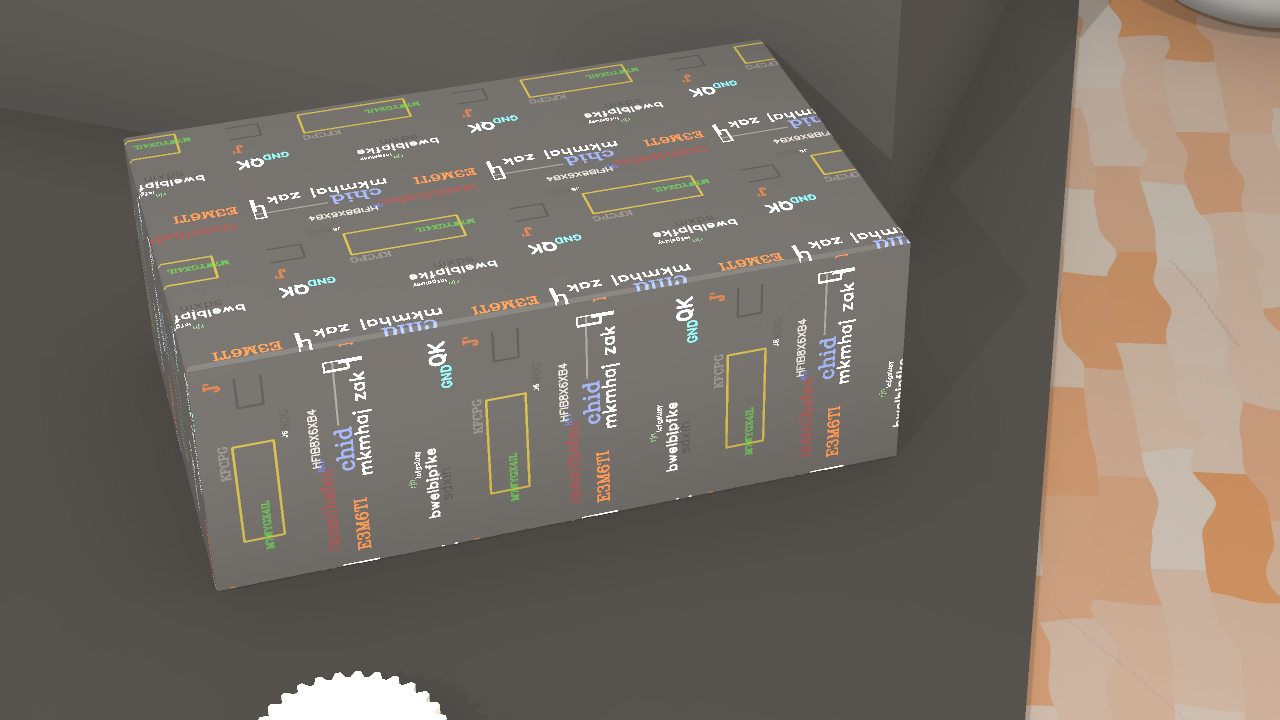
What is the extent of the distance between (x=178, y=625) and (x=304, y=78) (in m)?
0.20

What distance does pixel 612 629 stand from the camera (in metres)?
0.55

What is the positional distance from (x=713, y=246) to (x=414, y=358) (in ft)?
0.24

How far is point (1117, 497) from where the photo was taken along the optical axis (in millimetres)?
587

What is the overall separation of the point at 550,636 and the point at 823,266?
0.339ft

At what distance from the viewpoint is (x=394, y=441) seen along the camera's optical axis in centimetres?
54.8

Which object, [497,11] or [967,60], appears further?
[967,60]

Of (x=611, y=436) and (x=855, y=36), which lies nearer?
(x=611, y=436)

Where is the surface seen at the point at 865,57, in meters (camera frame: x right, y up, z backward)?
(0.058, 0.078, -0.632)

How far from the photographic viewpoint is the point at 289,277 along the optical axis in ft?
1.80

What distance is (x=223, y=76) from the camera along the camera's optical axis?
704 millimetres

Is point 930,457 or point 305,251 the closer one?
point 305,251

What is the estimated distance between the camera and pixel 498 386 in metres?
0.55

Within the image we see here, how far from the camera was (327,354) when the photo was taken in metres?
0.53

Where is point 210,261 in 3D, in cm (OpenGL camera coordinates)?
(-9.7, 2.2, -55.4)

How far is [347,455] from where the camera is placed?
54.6 centimetres

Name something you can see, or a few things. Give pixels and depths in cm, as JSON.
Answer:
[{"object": "box", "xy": [513, 306], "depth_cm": 53.9}]

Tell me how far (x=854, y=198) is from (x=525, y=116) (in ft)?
0.29
